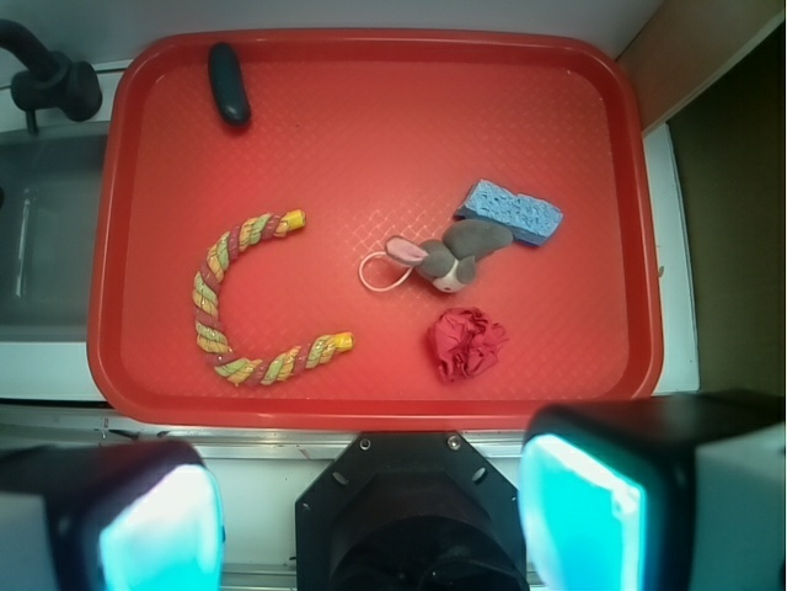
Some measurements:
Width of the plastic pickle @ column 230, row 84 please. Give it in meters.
0.025 m
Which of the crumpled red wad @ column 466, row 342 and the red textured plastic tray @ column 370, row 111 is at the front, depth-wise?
The crumpled red wad
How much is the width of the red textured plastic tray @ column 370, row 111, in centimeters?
41.7 cm
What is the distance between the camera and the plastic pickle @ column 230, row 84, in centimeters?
30.3 cm
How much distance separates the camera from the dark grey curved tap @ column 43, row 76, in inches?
11.0 in
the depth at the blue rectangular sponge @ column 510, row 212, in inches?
11.4 in
